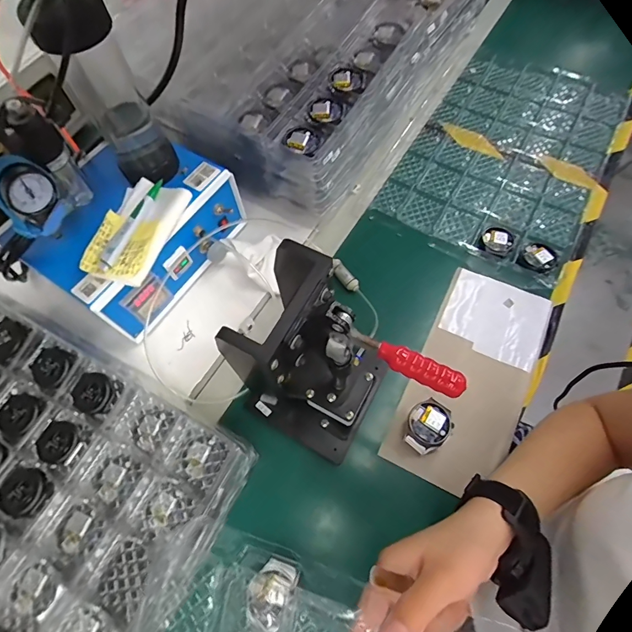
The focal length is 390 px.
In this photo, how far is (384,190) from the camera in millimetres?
607

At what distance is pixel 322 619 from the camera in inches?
10.90

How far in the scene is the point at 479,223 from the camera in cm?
56.7

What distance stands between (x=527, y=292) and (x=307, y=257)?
14.07 inches

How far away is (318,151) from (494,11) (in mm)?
679

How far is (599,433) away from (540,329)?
164 millimetres

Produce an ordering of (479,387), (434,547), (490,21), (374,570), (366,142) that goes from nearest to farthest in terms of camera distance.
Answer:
(374,570) → (434,547) → (479,387) → (366,142) → (490,21)

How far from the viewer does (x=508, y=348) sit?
0.49 meters

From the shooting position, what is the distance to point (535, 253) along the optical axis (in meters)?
0.53

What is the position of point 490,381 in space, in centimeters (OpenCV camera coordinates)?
(21.5, 8.0, 48.2)

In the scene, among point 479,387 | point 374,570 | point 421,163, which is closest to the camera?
point 374,570

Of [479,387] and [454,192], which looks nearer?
[479,387]

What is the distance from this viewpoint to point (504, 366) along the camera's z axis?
0.48 meters

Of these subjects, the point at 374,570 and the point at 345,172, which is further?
the point at 345,172

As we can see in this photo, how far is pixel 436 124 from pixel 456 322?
37.3 cm

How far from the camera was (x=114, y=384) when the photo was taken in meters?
0.44

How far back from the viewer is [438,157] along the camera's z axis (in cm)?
62.0

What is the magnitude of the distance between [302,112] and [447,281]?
303mm

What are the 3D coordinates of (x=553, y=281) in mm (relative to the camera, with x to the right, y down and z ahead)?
(318, -46, 522)

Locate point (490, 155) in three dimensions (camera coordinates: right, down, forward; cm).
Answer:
(28.5, -26.2, 63.3)

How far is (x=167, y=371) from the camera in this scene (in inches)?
19.21

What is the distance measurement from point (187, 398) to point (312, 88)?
429 mm

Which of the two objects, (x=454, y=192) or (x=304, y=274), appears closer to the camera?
(x=304, y=274)
